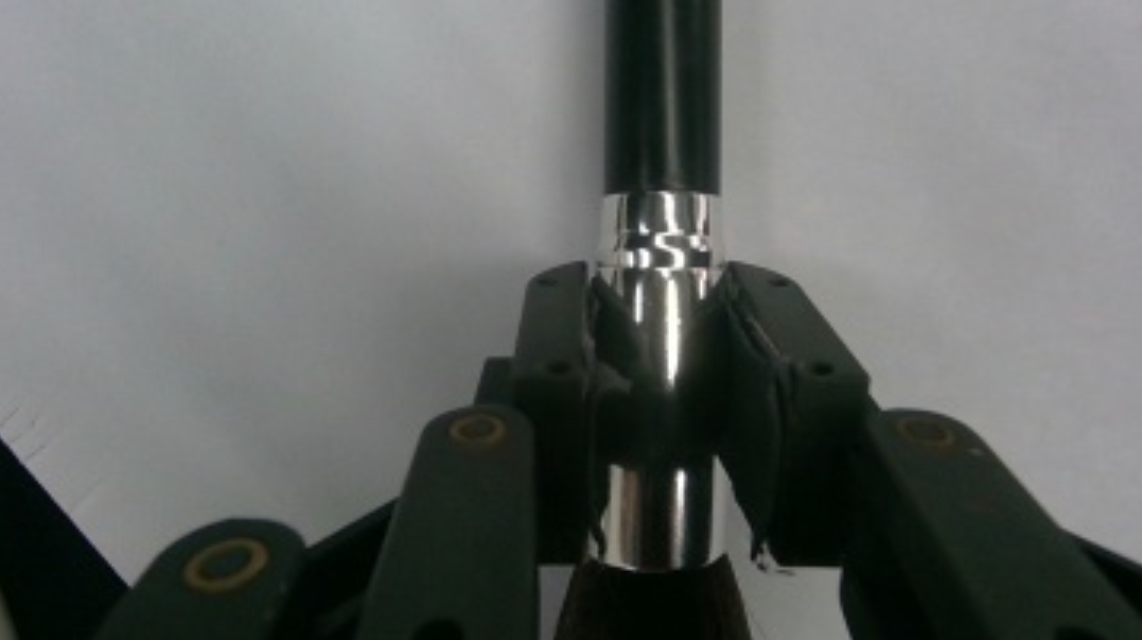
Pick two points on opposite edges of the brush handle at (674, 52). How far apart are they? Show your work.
Actual size ≈ 1.3 cm
Opposite edges: (609, 51), (717, 53)
Size in pixels = √((717 - 609)² + (53 - 51)²) = 108 px
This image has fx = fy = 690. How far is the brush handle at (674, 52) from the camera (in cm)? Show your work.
Distance = focal length × actual size / size in pixels = 690 × 1.3 / 108 = 8.3 cm
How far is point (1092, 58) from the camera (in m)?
0.11
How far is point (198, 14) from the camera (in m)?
0.11
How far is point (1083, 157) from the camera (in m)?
0.12
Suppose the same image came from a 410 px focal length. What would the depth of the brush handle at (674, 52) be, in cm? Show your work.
Distance = focal length × actual size / size in pixels = 410 × 1.3 / 108 = 4.9 cm
